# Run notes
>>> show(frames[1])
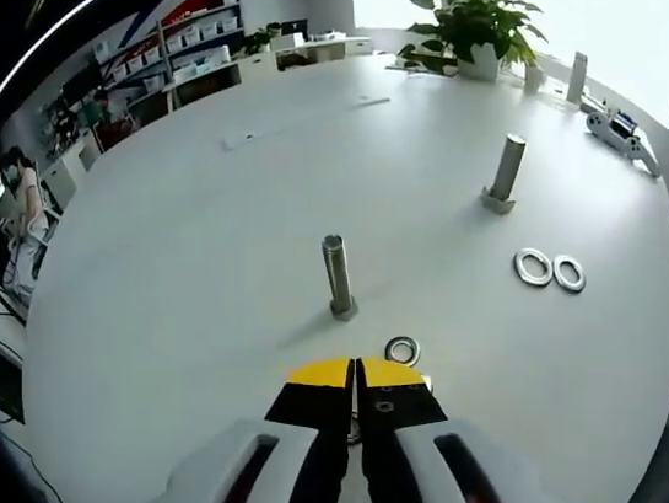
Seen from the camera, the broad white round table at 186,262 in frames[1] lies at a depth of 7 inches.
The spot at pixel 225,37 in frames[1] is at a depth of 117 inches.
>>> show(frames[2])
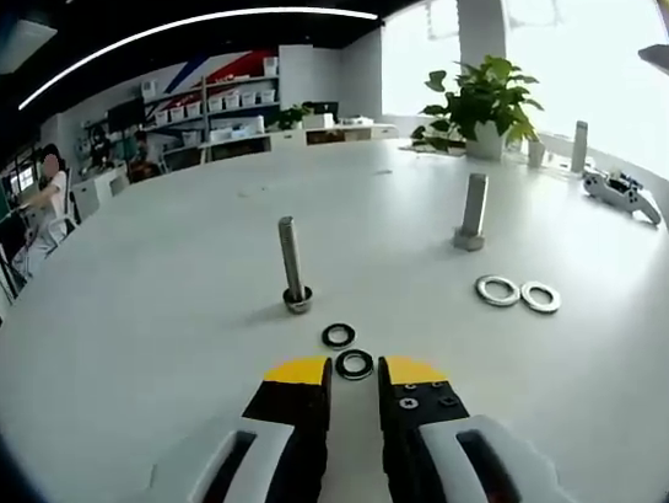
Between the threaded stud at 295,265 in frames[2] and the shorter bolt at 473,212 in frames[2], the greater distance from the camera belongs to the shorter bolt.
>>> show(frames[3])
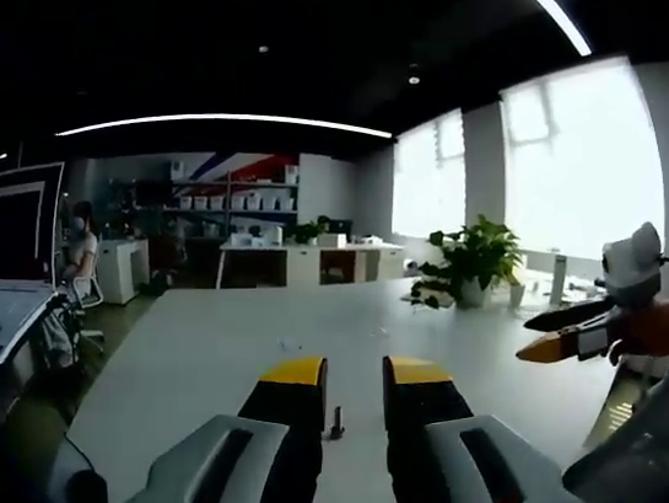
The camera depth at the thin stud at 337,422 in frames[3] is 13 inches.
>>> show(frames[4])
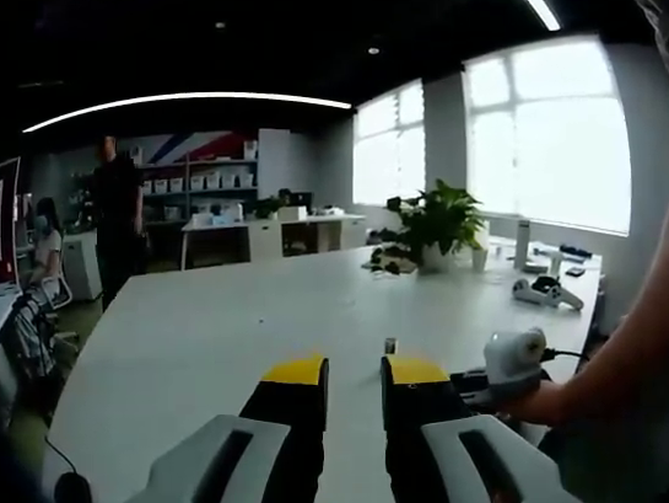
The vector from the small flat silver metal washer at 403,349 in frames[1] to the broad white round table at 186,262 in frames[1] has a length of 7 inches.
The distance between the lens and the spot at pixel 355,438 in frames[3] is 12 inches.
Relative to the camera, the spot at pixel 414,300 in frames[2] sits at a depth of 7 inches.
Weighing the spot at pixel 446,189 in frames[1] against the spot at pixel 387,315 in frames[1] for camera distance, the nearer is the spot at pixel 387,315 in frames[1].
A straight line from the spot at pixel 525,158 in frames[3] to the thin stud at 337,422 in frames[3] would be 112 inches long.
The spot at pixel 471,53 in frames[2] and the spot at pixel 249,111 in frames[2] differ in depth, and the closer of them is the spot at pixel 471,53 in frames[2].
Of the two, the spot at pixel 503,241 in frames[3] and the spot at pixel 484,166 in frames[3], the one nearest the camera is the spot at pixel 503,241 in frames[3].
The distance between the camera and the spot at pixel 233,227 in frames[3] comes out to 174 inches.
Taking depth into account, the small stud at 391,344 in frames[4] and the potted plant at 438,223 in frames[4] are 24 inches apart.
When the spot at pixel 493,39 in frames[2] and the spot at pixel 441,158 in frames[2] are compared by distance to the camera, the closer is the spot at pixel 441,158 in frames[2].
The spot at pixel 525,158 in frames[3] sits 79 inches from the camera.
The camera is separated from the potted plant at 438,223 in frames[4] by 35 inches.
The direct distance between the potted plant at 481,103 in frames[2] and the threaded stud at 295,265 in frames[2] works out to 30 inches.
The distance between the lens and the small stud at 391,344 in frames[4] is 17 inches.
